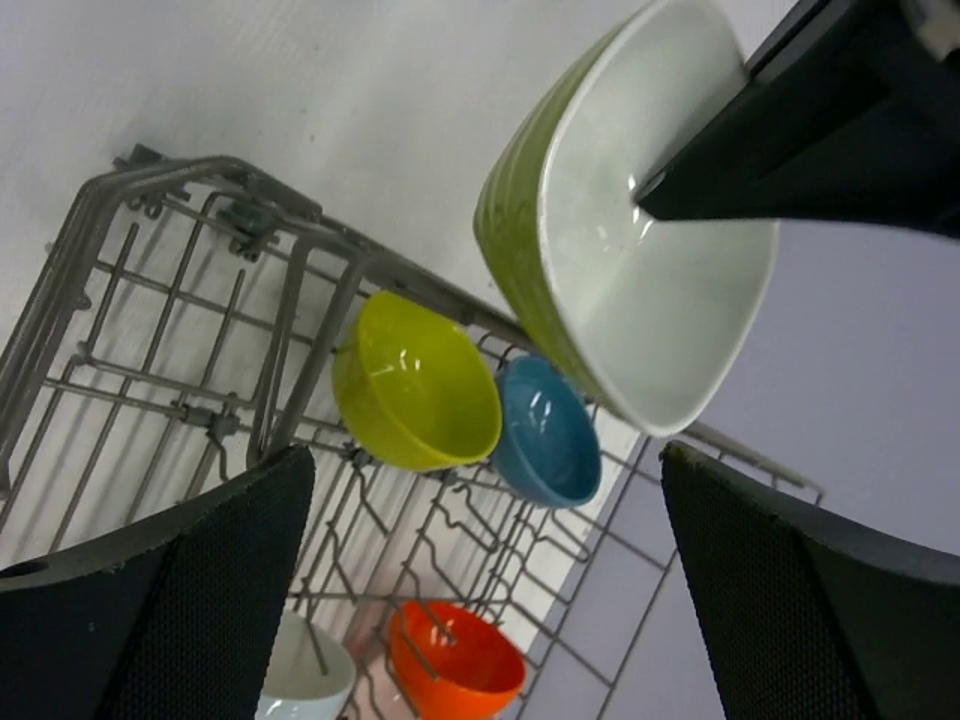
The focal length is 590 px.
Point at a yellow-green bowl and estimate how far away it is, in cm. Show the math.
Location: (414, 390)
Endpoints: (337, 351), (500, 432)
Size in the image = sqrt((500 - 337)**2 + (432 - 351)**2) = 182 px
Physical size ~ 10.7 cm
Depth = focal length * physical size / size in the image = 590 * 10.7 / 182 = 34.7 cm
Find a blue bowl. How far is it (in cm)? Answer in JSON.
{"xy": [545, 456], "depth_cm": 44.9}
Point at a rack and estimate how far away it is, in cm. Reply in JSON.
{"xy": [198, 291], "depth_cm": 32.8}
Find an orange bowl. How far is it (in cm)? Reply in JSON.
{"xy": [482, 668], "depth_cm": 46.6}
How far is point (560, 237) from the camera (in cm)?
17.5
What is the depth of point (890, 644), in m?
0.064
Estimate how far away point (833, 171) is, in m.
0.160
